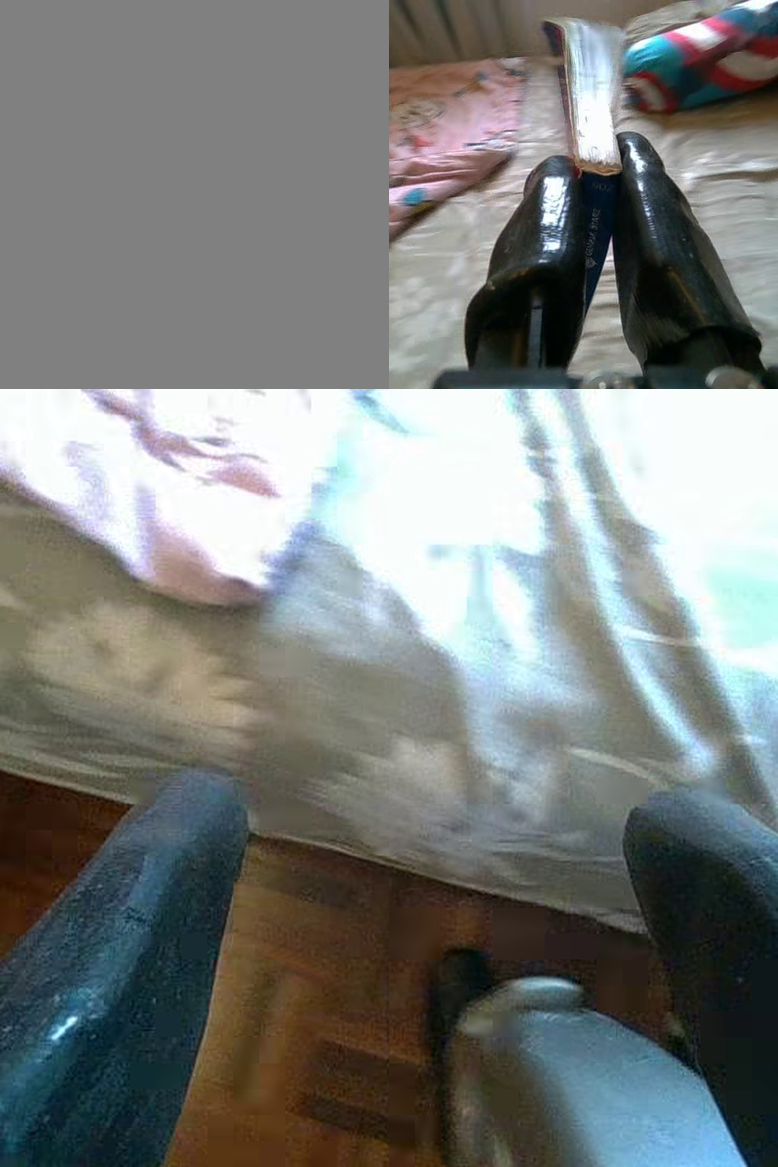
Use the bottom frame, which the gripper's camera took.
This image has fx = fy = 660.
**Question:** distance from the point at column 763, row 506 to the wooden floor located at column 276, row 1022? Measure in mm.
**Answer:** My estimate is 602 mm.

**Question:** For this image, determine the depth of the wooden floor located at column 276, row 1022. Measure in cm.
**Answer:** Somewhere near 66.2 cm.

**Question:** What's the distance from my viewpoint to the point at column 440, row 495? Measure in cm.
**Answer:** 26.8 cm.

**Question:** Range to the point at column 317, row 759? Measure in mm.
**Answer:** I'd say 301 mm.

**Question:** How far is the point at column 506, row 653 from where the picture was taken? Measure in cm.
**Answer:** 26.8 cm.

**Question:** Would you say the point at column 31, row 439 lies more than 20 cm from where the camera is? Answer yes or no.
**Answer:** Yes.

